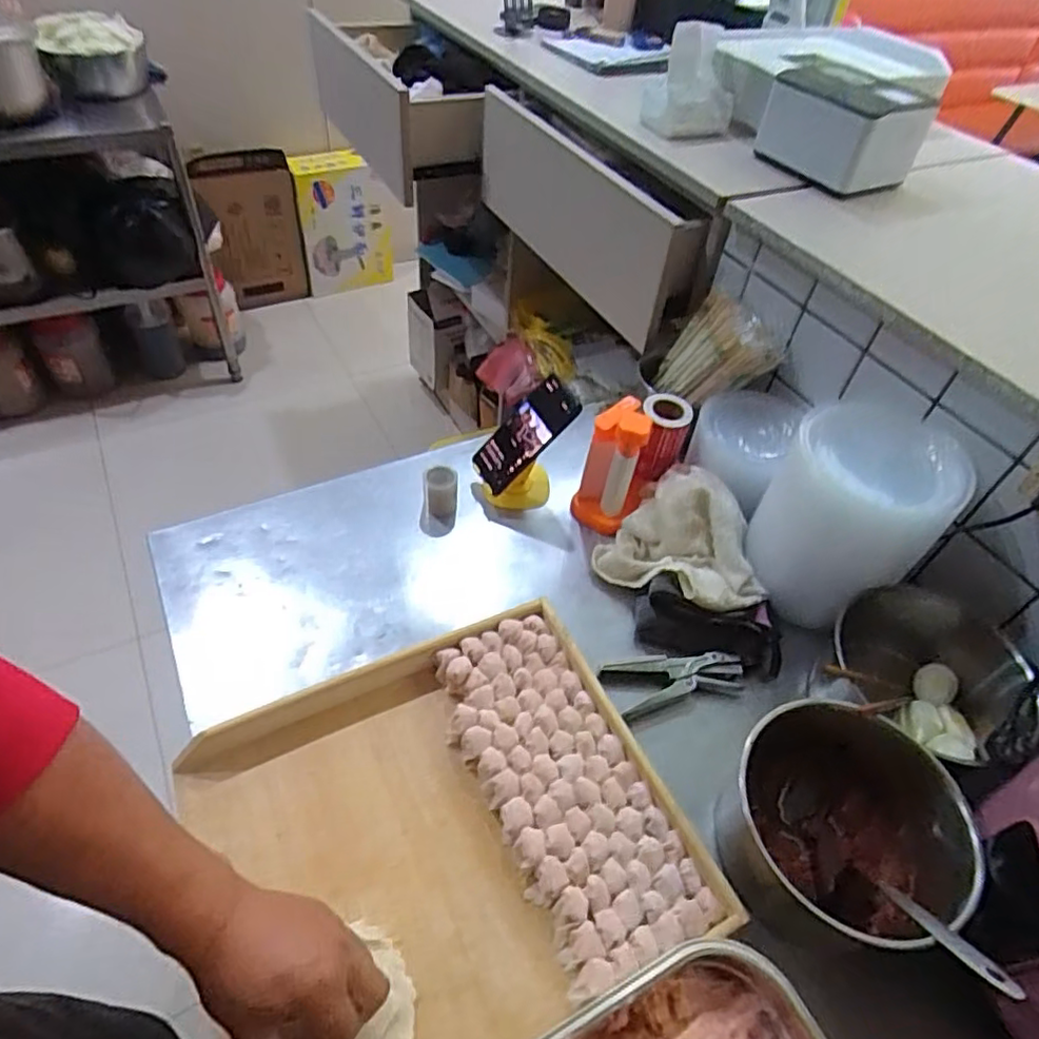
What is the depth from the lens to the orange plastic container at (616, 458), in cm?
83.7
